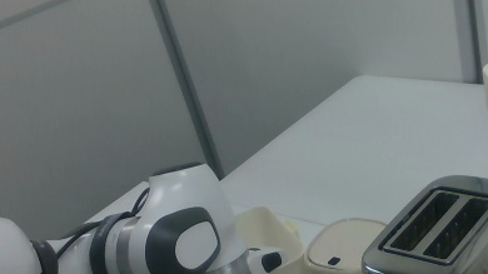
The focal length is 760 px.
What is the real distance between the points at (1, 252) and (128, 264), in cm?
19.8
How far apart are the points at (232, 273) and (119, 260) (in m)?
0.147
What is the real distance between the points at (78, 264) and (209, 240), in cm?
15.4
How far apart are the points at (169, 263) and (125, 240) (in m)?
0.058
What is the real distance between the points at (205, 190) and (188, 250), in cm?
9.2
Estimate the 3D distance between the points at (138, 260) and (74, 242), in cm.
10.3
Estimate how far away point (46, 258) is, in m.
0.843
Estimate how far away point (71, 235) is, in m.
0.905
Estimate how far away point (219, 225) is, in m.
0.929
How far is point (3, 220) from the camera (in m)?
0.691
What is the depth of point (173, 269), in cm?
84.6
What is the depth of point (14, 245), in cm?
67.4
